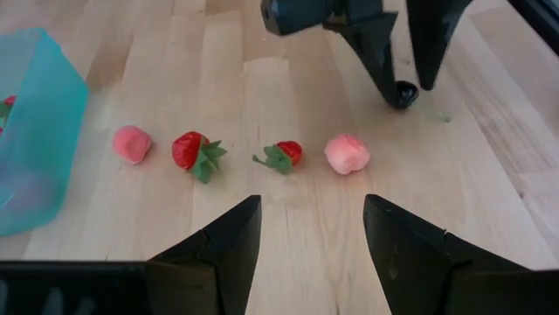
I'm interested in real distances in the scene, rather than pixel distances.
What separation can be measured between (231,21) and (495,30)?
28.3cm

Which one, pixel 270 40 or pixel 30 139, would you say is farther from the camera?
pixel 270 40

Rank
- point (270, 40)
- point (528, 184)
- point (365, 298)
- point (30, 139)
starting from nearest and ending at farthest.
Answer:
1. point (365, 298)
2. point (528, 184)
3. point (30, 139)
4. point (270, 40)

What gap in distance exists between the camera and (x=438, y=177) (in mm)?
206

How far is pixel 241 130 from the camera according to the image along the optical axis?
0.841 feet

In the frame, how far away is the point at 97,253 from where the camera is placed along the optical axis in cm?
21.2

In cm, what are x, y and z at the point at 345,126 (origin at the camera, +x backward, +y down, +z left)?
(-24.2, -2.9, -5.4)

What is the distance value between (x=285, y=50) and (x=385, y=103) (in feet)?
0.406

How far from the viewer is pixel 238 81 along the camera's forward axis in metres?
0.289

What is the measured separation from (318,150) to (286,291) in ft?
0.362

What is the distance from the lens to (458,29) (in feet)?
0.929

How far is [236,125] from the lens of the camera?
0.854 feet

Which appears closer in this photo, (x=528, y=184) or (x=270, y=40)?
(x=528, y=184)

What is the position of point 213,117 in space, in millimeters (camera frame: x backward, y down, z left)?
(-269, -41, 65)

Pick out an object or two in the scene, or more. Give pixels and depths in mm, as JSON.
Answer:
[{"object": "dark berry", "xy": [403, 91], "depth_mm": 229}, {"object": "pink fruit", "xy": [134, 144], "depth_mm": 242}]

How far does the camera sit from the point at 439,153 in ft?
0.708

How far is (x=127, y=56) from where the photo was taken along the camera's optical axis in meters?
0.340

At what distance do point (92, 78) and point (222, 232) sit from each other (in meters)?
0.346
